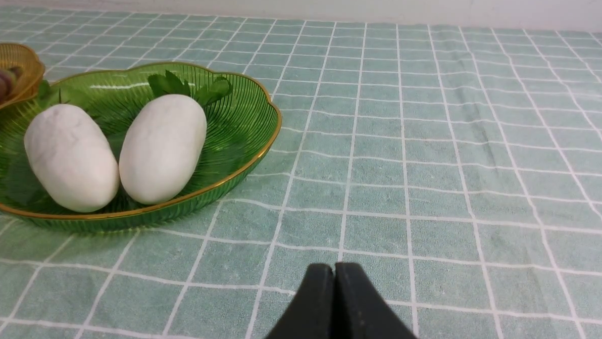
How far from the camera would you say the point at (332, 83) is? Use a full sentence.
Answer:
By my estimate, the point at (332, 83) is 54.9 cm from the camera.
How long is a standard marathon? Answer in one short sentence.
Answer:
A standard marathon is about 42.2 kilometres long.
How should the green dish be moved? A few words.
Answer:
Keep it level and steady.
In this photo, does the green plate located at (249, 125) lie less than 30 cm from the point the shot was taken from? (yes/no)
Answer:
no
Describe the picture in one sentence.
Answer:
Two white, rounded objects and some green leaves sit in a green dish on a pale green cloth with white grid lines, with part of a brown dish at the left edge and dark gripper tips at the bottom.
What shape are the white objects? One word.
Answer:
Oval
